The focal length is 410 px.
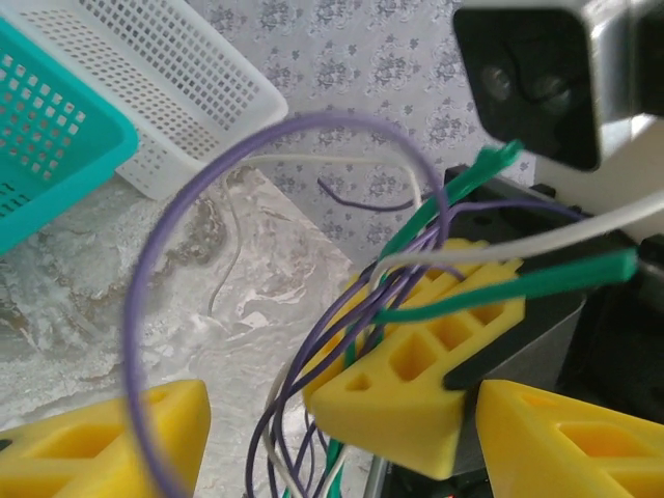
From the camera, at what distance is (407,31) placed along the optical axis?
543mm

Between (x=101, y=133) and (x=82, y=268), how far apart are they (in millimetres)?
119

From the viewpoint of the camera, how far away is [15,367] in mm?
286

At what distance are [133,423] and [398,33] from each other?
588 mm

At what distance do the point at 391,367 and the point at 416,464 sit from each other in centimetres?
2.6

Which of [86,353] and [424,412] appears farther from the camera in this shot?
[86,353]

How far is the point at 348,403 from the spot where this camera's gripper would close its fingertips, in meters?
0.006

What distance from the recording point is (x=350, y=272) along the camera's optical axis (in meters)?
0.633

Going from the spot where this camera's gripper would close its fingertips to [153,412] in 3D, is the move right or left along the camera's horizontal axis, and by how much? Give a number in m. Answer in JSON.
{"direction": "left", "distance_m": 0.035}

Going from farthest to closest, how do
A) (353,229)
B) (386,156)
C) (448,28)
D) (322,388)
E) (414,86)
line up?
(353,229), (386,156), (414,86), (448,28), (322,388)

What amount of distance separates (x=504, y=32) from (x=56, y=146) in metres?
0.384

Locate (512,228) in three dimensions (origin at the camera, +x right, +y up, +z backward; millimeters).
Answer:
(55, 7, -128)

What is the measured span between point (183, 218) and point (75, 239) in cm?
12.1

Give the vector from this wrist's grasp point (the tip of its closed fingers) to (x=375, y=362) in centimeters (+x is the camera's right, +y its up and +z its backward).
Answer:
(0.8, 0.6, -1.1)

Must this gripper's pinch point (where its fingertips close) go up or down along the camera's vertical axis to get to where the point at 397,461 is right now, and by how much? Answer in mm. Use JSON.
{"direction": "down", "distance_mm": 20}

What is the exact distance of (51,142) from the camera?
349 millimetres

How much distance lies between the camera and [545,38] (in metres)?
0.084

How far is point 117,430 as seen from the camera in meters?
0.071

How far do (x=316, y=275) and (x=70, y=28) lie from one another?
44.7 centimetres

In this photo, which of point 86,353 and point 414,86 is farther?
point 414,86

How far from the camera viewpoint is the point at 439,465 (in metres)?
0.101

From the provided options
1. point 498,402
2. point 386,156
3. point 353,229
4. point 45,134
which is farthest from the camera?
point 353,229

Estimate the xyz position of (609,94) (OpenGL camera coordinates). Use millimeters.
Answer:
(57, 32, -83)

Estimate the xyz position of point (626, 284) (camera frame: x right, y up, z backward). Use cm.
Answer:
(7.8, -1.0, -10.9)

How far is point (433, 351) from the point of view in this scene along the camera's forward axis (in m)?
0.099

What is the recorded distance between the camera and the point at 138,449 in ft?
0.211

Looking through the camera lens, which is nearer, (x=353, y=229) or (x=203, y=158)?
(x=203, y=158)
